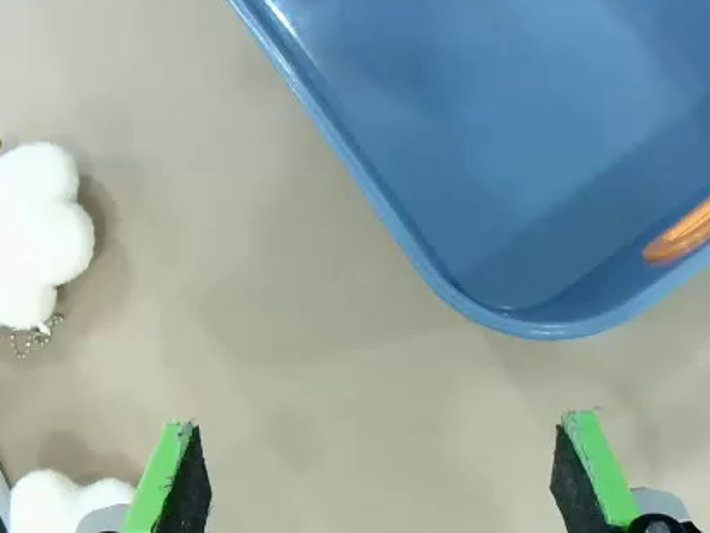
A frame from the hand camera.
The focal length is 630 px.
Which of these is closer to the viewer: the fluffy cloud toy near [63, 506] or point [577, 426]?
point [577, 426]

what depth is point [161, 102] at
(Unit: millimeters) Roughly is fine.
275

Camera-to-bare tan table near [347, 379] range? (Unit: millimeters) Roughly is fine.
249

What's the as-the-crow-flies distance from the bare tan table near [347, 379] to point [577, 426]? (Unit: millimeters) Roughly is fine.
132

